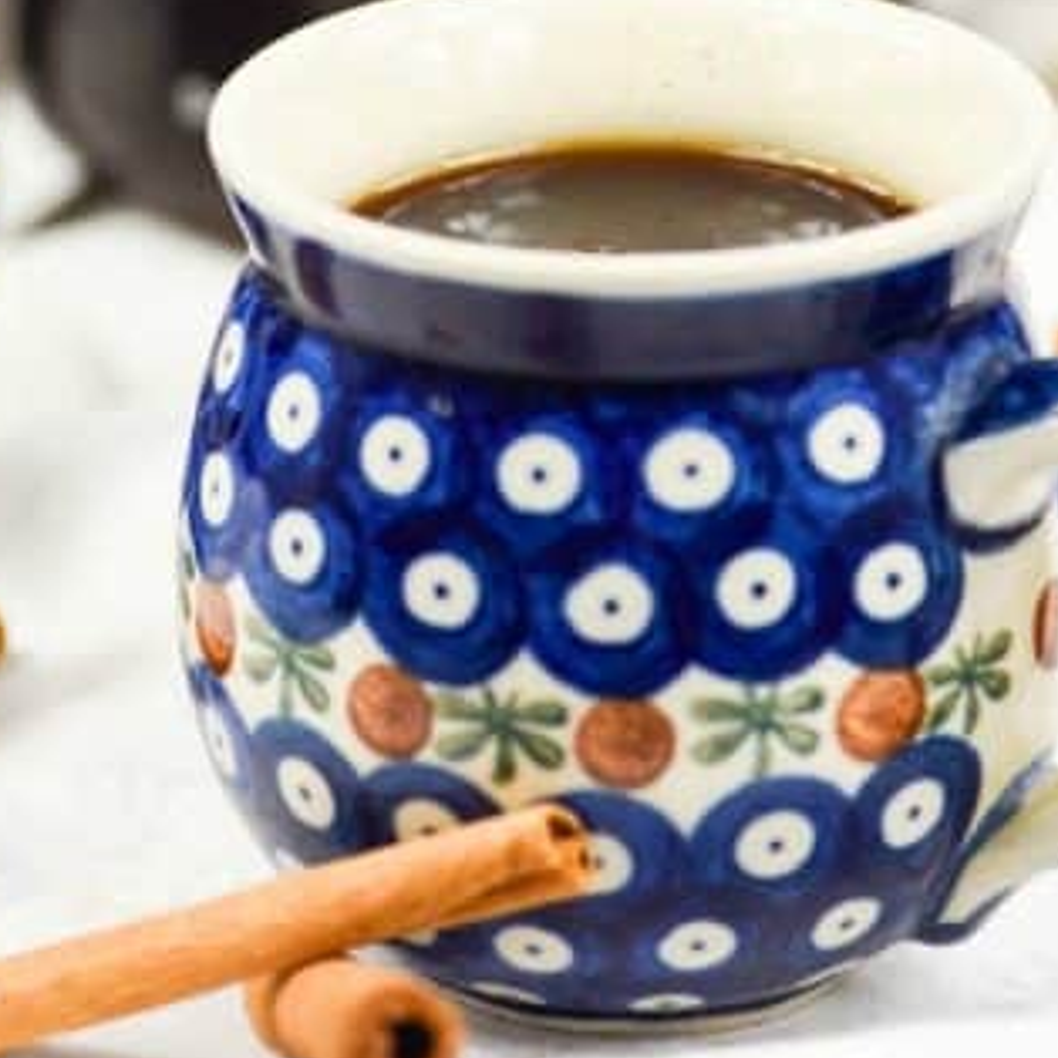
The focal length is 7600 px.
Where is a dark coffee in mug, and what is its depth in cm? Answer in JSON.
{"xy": [635, 197], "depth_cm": 77.4}
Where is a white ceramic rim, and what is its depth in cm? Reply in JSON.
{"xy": [702, 15], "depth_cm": 79.2}
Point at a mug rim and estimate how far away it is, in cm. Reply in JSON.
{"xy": [618, 271], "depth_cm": 72.1}
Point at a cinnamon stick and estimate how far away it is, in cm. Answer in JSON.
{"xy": [264, 928], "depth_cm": 74.1}
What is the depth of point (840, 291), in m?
0.73
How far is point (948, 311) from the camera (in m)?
0.74
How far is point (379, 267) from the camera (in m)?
0.73
